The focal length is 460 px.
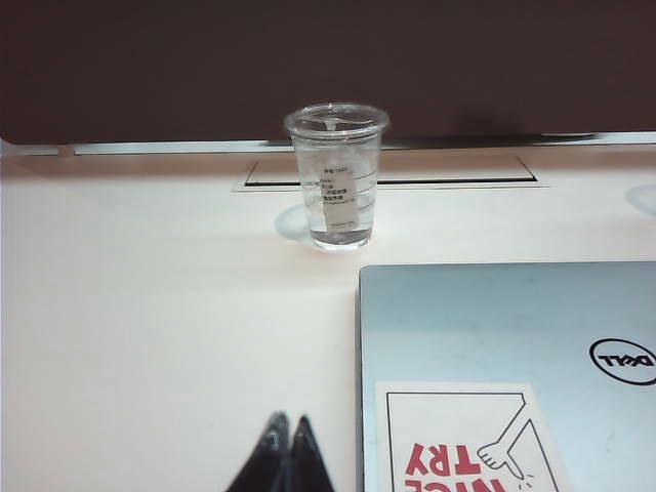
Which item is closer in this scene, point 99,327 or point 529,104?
point 99,327

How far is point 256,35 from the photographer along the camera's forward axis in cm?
62.5

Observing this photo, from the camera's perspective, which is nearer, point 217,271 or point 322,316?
point 322,316

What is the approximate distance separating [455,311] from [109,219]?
15.95 inches

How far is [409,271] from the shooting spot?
1.259 ft

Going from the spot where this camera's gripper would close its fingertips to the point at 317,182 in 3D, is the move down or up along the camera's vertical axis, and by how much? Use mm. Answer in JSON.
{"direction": "up", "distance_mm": 96}

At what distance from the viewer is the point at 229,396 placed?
11.83 inches

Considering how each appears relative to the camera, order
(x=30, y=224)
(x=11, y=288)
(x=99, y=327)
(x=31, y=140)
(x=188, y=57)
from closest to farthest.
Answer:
1. (x=99, y=327)
2. (x=11, y=288)
3. (x=30, y=224)
4. (x=188, y=57)
5. (x=31, y=140)

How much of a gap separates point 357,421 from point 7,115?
2.398 ft

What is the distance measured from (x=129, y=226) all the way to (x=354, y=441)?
37.2cm

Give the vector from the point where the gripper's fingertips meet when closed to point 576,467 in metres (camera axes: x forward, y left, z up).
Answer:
(0.135, -0.127, -0.071)

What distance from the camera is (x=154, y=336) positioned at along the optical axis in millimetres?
354

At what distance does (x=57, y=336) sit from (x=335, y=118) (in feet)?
0.953

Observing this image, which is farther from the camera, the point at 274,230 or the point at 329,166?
the point at 274,230

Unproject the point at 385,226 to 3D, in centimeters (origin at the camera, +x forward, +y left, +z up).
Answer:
(49.7, -5.3, 2.3)

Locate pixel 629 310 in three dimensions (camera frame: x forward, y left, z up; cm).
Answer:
(33.0, -20.7, -4.4)

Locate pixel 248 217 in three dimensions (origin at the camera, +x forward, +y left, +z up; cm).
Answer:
(52.6, 10.0, 3.3)

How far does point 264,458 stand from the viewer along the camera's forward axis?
82 mm

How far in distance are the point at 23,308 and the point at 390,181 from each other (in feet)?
1.366

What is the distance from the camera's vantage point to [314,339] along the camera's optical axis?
344mm

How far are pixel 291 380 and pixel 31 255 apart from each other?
328 mm

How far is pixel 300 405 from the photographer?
0.292m

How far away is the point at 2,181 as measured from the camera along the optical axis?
2.140 feet

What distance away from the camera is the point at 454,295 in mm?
352

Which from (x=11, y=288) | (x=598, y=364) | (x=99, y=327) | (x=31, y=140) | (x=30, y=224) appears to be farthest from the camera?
(x=31, y=140)

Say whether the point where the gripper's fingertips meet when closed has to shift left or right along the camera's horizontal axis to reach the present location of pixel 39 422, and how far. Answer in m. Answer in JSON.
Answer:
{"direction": "left", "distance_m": 0.174}

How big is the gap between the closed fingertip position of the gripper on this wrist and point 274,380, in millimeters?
224
